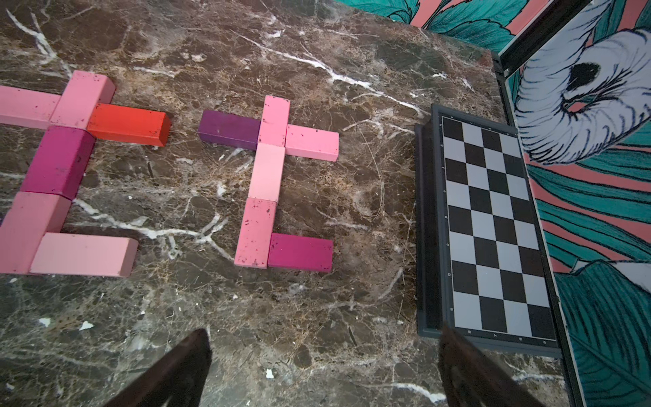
> Lateral offset direction of the black-and-white checkered board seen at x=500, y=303 relative to the TCP: left or right? Reply in plain English.
Right, I think.
> In order to align with the magenta block seen at x=295, y=252, should the arm translate left or right? Reply in plain English.
Left, no doubt.
> Along the direction of approach, how far does the black-and-white checkered board lie ahead of the tips? Reply in plain English.
9.9 centimetres more.
> Forward gap along the approach axis between gripper tips and the magenta block seen at x=295, y=252? Reply in plain English.
Something like 11.4 centimetres.
